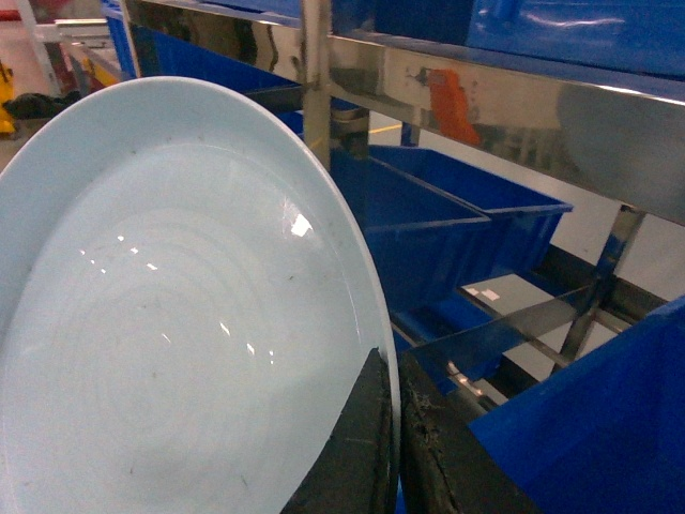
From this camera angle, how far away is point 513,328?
75.3 cm

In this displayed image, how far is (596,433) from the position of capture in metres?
0.535

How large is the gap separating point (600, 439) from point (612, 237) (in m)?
0.505

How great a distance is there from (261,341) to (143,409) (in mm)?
47

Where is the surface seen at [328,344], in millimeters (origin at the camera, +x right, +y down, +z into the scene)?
(-5, 20, 110)

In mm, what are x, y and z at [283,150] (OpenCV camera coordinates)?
(-17, -30, 111)

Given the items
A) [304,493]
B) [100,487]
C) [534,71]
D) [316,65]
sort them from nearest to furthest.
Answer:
1. [304,493]
2. [100,487]
3. [534,71]
4. [316,65]

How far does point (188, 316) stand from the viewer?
0.433 feet

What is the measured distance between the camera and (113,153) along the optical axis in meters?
0.146

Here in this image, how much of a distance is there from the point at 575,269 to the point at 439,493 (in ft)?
3.450

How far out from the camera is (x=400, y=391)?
84 mm

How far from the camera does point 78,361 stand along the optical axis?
0.146 meters

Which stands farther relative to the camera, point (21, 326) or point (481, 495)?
point (21, 326)

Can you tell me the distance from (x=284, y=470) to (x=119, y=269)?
88mm

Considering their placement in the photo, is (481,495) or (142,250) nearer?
(481,495)

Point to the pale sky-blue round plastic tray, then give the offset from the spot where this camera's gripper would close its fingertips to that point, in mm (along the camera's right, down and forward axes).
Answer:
(170, 322), offset (-65, -5, 33)

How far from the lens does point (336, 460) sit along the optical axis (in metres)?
0.067

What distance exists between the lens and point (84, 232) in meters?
0.153
